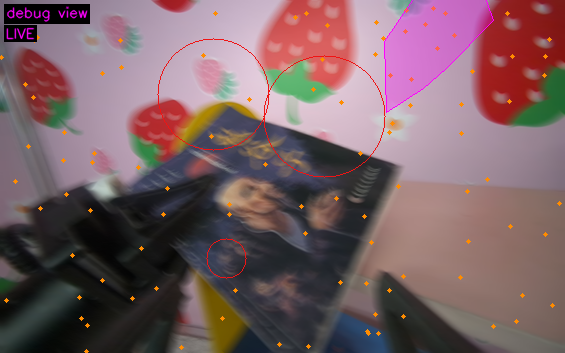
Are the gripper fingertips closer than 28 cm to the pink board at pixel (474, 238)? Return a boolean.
True
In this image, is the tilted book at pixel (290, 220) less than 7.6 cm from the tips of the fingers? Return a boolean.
True
